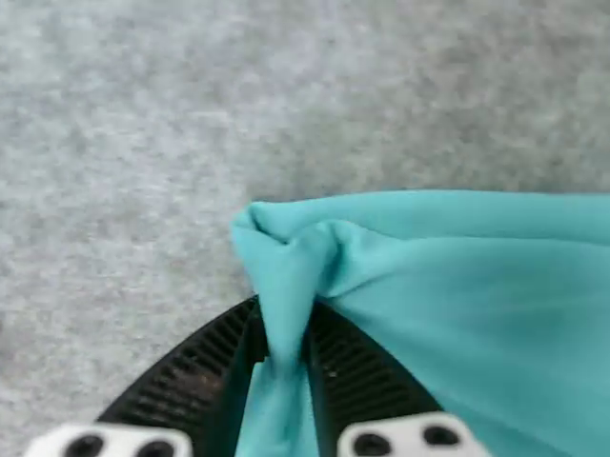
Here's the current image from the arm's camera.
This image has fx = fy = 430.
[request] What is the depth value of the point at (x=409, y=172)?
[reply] Approximately 11.0 cm
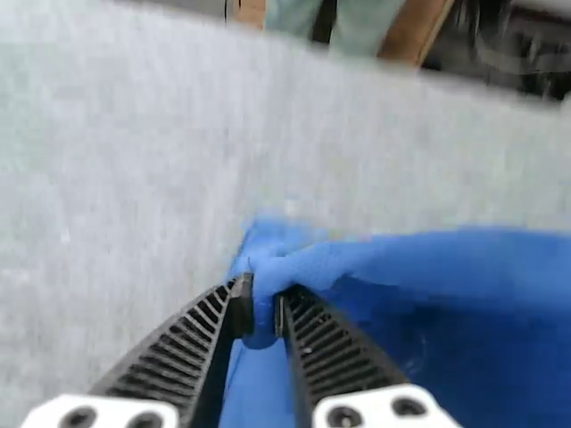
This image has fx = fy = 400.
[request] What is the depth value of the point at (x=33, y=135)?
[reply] Approximately 27.1 cm
